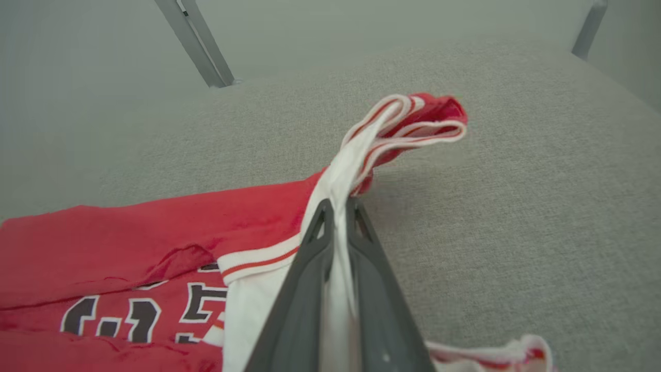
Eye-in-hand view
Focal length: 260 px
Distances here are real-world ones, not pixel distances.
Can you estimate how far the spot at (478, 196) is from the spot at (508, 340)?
~8.8 centimeters.
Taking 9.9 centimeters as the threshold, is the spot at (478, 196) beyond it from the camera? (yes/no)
Yes.
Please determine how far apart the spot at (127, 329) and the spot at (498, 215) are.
~25.2 centimeters.
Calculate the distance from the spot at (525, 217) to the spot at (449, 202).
~4.6 centimeters.
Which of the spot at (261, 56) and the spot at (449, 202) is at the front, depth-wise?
The spot at (449, 202).
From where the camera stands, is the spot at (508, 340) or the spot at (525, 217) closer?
The spot at (508, 340).
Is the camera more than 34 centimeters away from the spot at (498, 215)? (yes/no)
No.
